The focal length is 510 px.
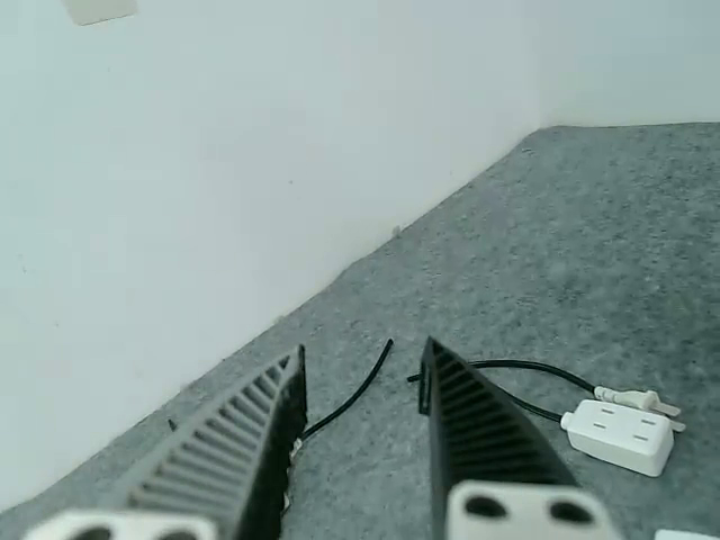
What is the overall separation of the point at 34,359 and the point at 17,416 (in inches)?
1.99

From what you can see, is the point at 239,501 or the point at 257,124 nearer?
the point at 239,501

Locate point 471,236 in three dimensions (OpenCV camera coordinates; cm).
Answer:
(12.8, -3.7, 57.0)

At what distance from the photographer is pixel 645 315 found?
1.233ft

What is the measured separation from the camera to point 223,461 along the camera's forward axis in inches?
3.41

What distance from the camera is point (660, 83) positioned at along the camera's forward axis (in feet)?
2.05

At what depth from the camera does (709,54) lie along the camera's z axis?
0.57 m

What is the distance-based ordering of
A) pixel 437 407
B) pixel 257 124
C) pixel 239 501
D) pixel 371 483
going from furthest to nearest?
1. pixel 257 124
2. pixel 371 483
3. pixel 437 407
4. pixel 239 501

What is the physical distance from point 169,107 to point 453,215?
345mm

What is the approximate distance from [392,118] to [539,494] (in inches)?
22.21

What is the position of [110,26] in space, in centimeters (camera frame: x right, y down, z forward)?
(-20.5, -20.3, 42.3)

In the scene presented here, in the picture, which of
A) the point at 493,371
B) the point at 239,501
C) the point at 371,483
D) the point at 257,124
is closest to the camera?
the point at 239,501

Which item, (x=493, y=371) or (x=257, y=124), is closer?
(x=493, y=371)

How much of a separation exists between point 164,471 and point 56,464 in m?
0.46

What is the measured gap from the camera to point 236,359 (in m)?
0.52

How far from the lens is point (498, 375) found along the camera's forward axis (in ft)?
1.24

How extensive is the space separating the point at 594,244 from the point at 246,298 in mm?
345

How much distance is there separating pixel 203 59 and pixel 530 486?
483 mm

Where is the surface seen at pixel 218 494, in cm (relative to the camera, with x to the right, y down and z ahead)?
(-2.2, 3.5, 7.9)

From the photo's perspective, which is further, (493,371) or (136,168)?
(136,168)

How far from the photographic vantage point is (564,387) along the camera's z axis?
34.6 centimetres

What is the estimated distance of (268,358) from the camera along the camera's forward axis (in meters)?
0.50

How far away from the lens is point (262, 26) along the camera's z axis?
496 mm
